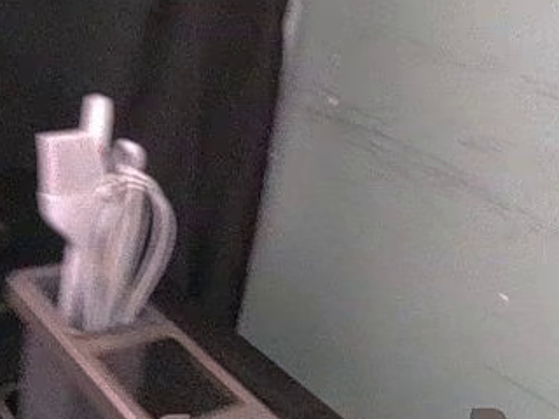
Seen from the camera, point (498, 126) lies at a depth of 77.9 centimeters.
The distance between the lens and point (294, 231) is 103.0 centimeters.
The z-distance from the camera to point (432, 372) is 88.1 centimeters.
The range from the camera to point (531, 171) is 75.7 centimeters.
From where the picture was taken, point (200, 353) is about 35.0 centimeters away.
